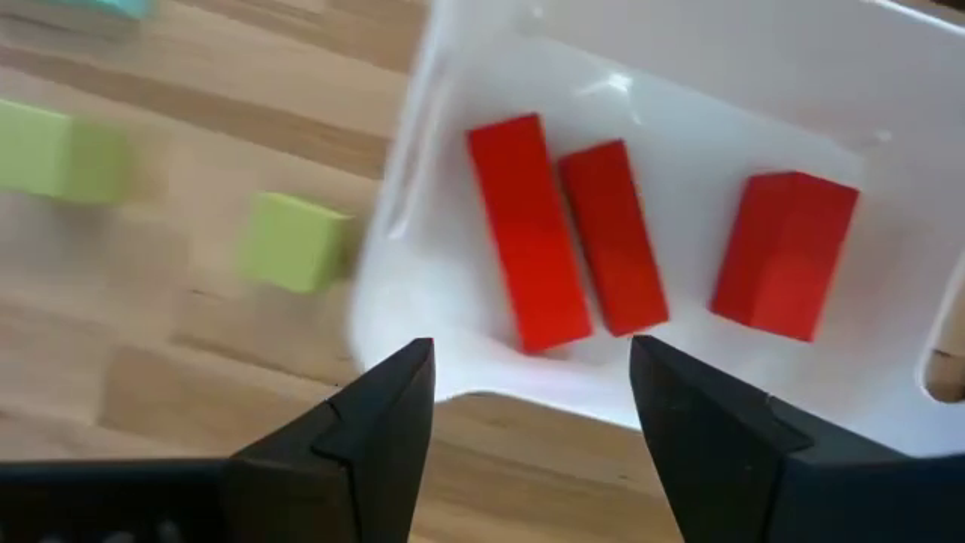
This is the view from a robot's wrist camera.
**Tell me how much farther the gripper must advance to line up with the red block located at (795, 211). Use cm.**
9.2 centimeters

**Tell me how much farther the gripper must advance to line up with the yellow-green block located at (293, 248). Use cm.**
7.6 centimeters

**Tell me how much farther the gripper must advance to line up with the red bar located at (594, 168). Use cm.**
10.3 centimeters

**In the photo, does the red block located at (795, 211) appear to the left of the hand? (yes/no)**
no

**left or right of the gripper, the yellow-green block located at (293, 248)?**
left

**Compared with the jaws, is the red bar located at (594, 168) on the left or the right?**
right

